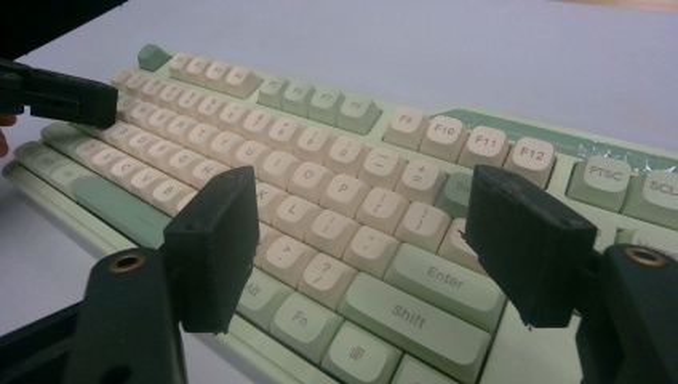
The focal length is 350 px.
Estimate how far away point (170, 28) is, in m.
0.372
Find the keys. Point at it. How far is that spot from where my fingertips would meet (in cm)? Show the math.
Where the fingertips would meet: pixel (365, 218), depth ≈ 11.2 cm
Keys: pixel (336, 207), depth ≈ 15.3 cm
Ahead = object depth − fingertip depth = 15.3 − 11.2 = 4.1 cm
Right of the fingertips ≈ -0.9 cm
Down from the fingertips ≈ -0.2 cm
Distance = √(ahead² + right² + down²) = √(4.1² + (-0.9)² + (-0.2)²) = 4.2 cm
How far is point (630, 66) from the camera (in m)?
0.224
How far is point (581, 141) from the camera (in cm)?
15.1
